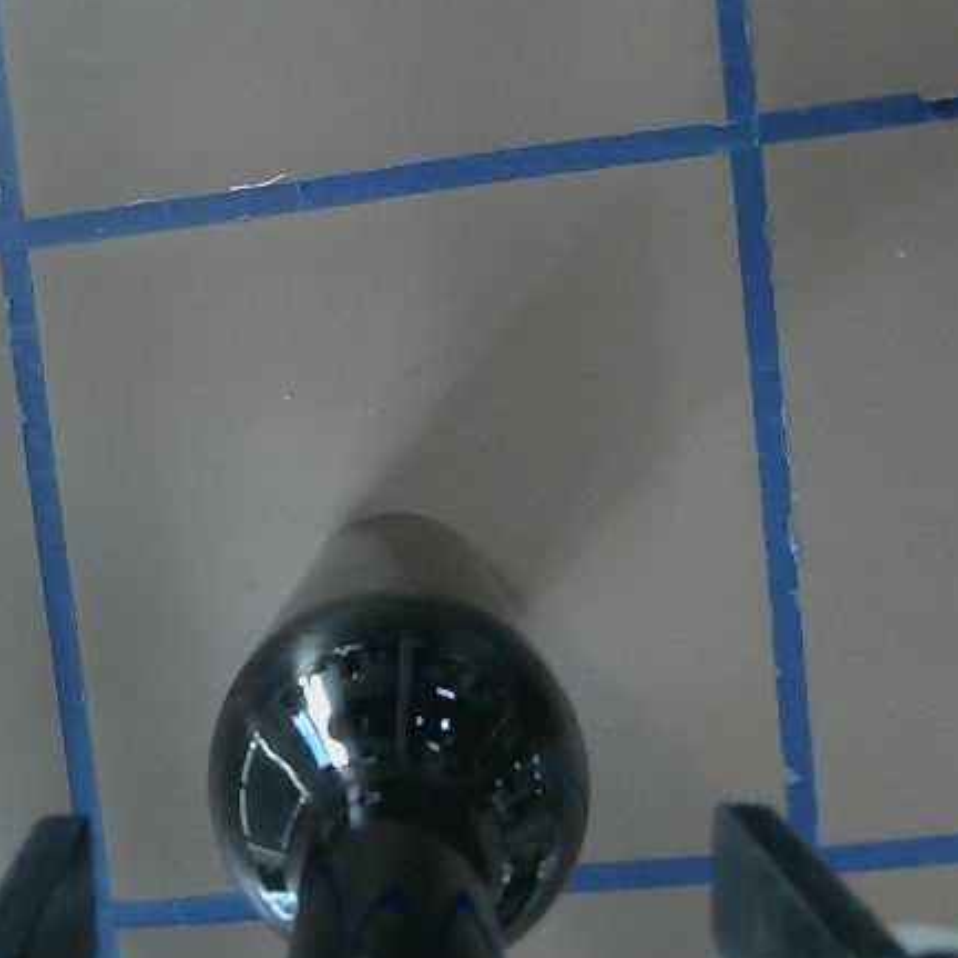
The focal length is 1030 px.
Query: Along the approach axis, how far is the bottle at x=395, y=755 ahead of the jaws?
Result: 0.014 m from the fingertips.
